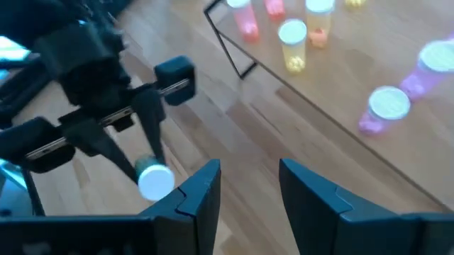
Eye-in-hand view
To make space for a caption beside the yellow bottle at column 292, row 32, away from the white cap at column 390, row 105, should the image be padded on the left or right edge?
[a] right
[b] left
Answer:
[b]
Ranking the objects by how close they appear to the image's bottom edge, closest first, does the white cap at column 390, row 105 rank above the yellow bottle at column 292, row 32?
[a] no
[b] yes
Answer:
[b]
When the yellow bottle at column 292, row 32 is spotted before the white cap at column 390, row 105 during a straight side-to-side glance across the photo, toward which side, right or left, is the glance moving?
[a] left
[b] right
Answer:
[b]
